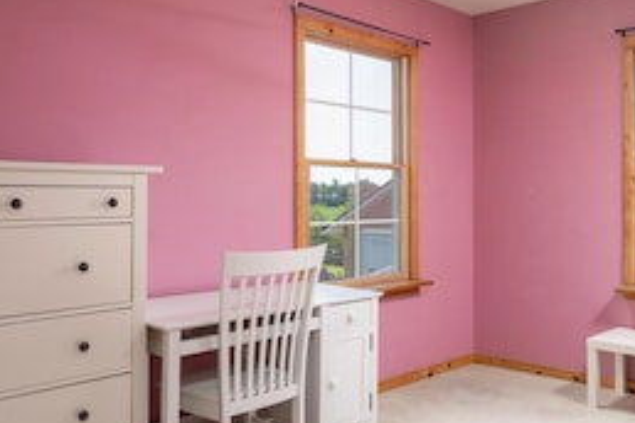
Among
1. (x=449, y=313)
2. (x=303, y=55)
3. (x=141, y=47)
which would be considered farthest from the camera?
(x=449, y=313)

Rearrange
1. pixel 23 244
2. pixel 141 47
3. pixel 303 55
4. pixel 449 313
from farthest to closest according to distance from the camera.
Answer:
pixel 449 313 → pixel 303 55 → pixel 141 47 → pixel 23 244

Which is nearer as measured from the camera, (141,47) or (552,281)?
(141,47)

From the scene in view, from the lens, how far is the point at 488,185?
15.1 feet

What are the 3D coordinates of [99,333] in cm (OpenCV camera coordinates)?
(-73, 42, 245)

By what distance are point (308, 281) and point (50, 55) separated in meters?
1.39

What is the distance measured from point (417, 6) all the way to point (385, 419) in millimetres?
2648

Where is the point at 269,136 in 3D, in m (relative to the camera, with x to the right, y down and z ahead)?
(-0.22, -0.41, 3.57)

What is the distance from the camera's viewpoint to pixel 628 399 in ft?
12.1

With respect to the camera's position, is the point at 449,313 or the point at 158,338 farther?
the point at 449,313

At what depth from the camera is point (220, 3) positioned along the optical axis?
3337mm

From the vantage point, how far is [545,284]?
426cm

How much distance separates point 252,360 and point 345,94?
2009 millimetres

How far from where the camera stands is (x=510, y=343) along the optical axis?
4474 millimetres

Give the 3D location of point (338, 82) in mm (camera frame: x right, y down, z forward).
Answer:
(160, -801, 4021)

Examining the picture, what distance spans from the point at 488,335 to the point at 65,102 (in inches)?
125

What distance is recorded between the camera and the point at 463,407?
12.2 feet

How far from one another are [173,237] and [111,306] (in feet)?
2.49

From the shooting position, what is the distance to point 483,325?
4647mm

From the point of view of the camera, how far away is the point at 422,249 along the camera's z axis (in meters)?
4.33

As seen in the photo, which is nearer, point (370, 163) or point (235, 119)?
point (235, 119)

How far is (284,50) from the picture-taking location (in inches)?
142

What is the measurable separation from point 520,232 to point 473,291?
595 mm
